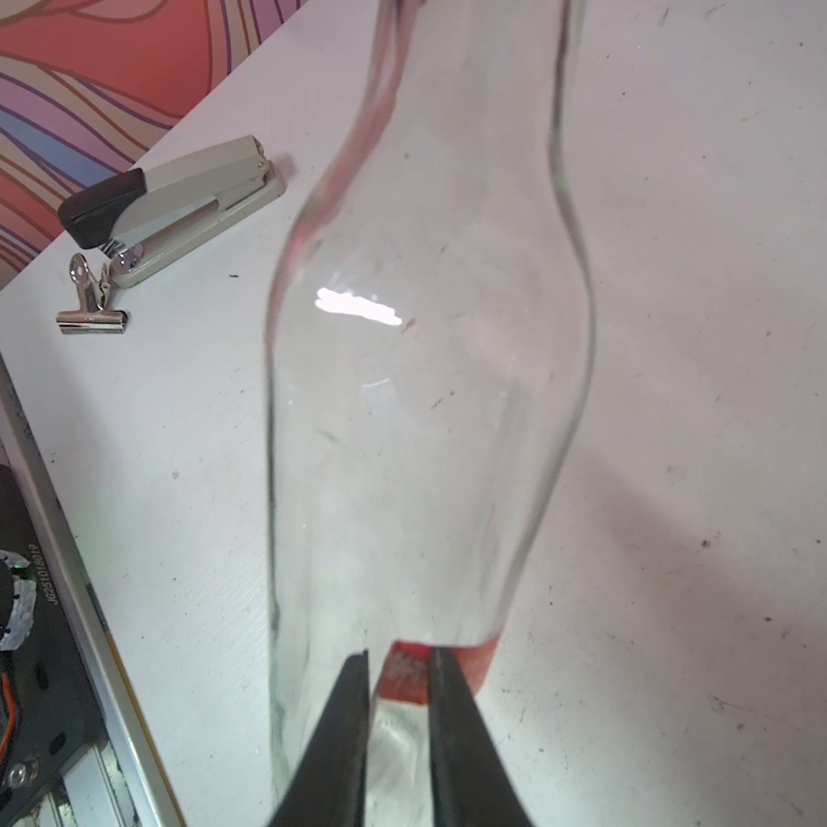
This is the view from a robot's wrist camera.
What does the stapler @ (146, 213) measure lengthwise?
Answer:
142 millimetres
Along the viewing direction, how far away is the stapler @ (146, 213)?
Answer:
327 millimetres
